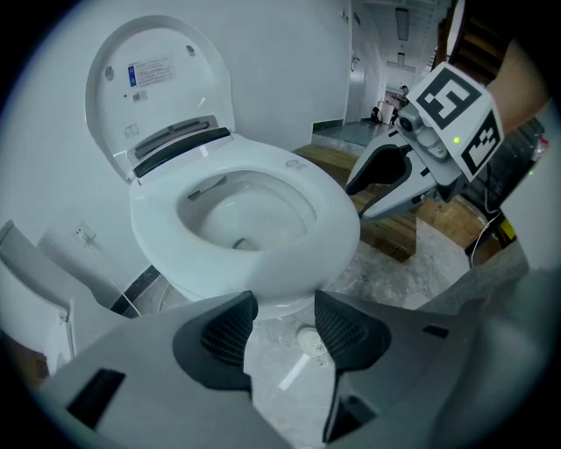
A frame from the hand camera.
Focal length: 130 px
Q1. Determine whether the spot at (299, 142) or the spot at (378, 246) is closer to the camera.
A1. spot at (378, 246)

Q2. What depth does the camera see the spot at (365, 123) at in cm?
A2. 192

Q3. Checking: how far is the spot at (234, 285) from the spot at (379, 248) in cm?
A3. 74

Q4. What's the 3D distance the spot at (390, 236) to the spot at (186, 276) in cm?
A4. 76

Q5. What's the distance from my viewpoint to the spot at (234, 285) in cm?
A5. 10

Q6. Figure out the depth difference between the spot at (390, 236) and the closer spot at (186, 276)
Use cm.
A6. 44

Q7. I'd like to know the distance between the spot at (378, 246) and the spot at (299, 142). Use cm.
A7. 97

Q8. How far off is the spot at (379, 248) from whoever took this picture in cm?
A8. 59

